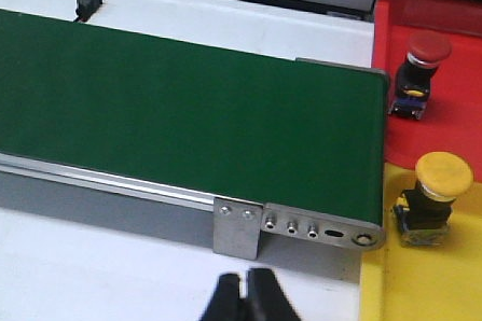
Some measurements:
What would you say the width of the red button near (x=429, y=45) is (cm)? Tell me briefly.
Maybe 3.4cm.
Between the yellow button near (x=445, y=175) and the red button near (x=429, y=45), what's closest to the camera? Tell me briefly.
Should be the yellow button.
